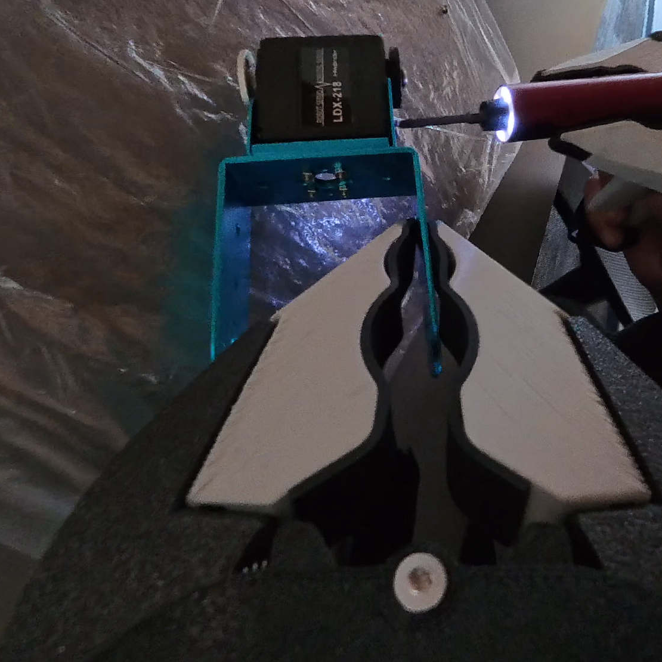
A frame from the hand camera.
The camera sees the black servo @ (320, 90) at a depth of 144 mm.
The depth of the blue metal bracket @ (316, 185) is 146 mm.
Judging by eye, the point at (532, 120) is 147 mm from the camera.
